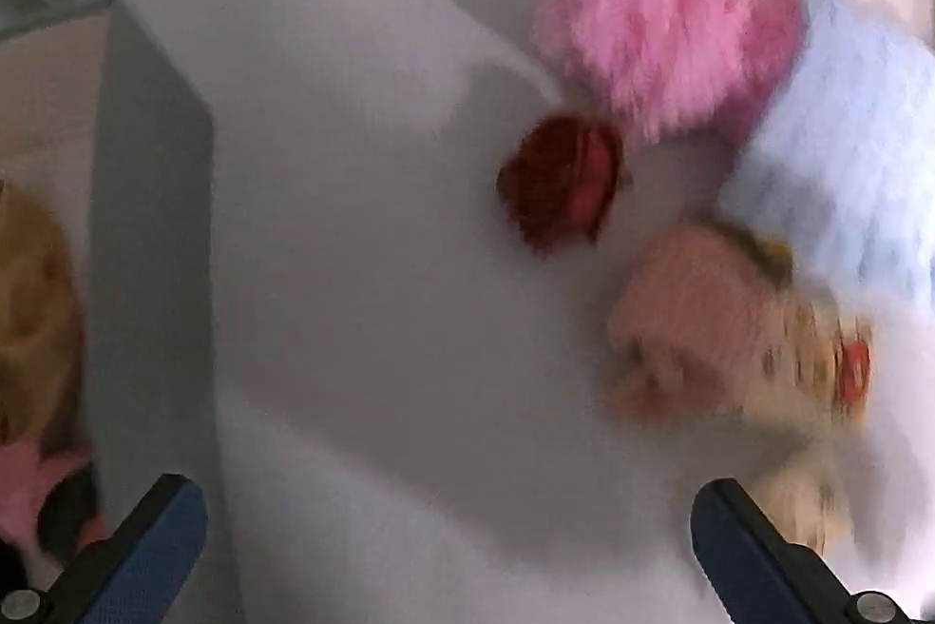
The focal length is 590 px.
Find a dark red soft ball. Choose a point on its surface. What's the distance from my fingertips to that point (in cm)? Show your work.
Where the fingertips would meet: at (441, 464), depth: about 13.1 cm
Dark red soft ball: at (561, 181), depth: about 20.1 cm
Forward = object depth - fingertip depth = 20.1 - 13.1 = 7.0 cm
Right of the fingertips: about 4.2 cm
Down from the fingertips: about -8.1 cm
Straight-line distance = sqrt(forward^2 + right^2 + down^2) = sqrt(7.0^2 + 4.2^2 + (-8.1)^2) = 11.5 cm
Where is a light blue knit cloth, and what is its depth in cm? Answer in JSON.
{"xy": [876, 148], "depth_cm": 20.2}
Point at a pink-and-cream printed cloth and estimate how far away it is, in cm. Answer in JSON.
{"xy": [715, 329], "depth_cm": 18.5}
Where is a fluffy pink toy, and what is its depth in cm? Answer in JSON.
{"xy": [658, 42], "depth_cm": 17.6}
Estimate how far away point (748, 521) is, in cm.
8.5
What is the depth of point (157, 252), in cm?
17.4
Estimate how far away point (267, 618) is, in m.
0.214
